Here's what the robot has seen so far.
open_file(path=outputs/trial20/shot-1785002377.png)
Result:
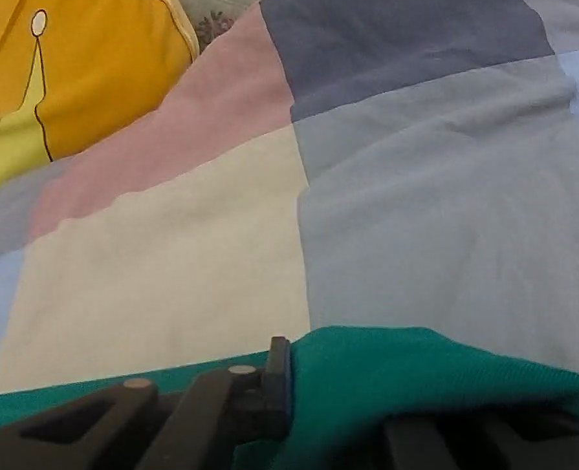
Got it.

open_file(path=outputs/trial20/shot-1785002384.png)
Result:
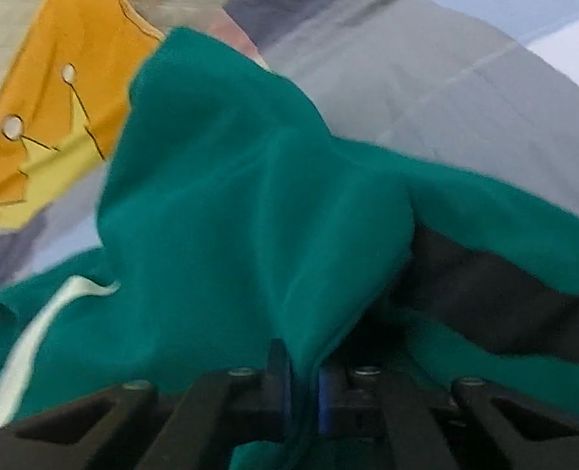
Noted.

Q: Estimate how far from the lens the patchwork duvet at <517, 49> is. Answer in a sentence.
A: Looking through the camera, the patchwork duvet at <517, 49> is about 26.8 centimetres away.
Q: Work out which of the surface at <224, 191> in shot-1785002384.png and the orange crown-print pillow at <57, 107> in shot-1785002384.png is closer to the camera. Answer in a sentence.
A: Measured from the camera, the closer of the surface at <224, 191> in shot-1785002384.png and the orange crown-print pillow at <57, 107> in shot-1785002384.png is the surface at <224, 191> in shot-1785002384.png.
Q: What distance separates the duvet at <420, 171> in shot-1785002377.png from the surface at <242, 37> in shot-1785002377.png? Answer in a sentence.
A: A string stretched from the duvet at <420, 171> in shot-1785002377.png to the surface at <242, 37> in shot-1785002377.png would measure 19.8 centimetres.
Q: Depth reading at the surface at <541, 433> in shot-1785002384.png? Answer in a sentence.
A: The estimated depth of the surface at <541, 433> in shot-1785002384.png from the camera is 7.0 centimetres.
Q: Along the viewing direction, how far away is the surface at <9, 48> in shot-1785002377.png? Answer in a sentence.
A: The z-distance from the camera to the surface at <9, 48> in shot-1785002377.png is 49.6 centimetres.
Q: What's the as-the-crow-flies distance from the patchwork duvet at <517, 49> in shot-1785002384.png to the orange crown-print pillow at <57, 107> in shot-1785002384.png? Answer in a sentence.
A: Between the patchwork duvet at <517, 49> in shot-1785002384.png and the orange crown-print pillow at <57, 107> in shot-1785002384.png, the distance is 69.1 centimetres.
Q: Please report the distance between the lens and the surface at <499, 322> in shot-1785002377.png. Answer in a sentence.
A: The surface at <499, 322> in shot-1785002377.png appears at a camera distance of 16.3 centimetres.
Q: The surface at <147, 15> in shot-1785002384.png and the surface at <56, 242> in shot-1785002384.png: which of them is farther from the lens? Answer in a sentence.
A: Between the surface at <147, 15> in shot-1785002384.png and the surface at <56, 242> in shot-1785002384.png, the object deeper in the scene is the surface at <147, 15> in shot-1785002384.png.
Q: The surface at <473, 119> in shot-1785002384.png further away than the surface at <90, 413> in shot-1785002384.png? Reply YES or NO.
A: YES
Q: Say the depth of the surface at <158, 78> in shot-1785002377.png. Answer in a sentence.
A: Measured from the camera, the surface at <158, 78> in shot-1785002377.png is 48.2 centimetres away.
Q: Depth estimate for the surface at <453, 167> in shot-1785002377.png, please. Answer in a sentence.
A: The distance from the camera to the surface at <453, 167> in shot-1785002377.png is 22.8 centimetres.
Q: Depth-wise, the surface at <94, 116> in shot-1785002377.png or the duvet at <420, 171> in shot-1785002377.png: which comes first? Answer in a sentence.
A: Of the surface at <94, 116> in shot-1785002377.png and the duvet at <420, 171> in shot-1785002377.png, the shallower in depth is the duvet at <420, 171> in shot-1785002377.png.
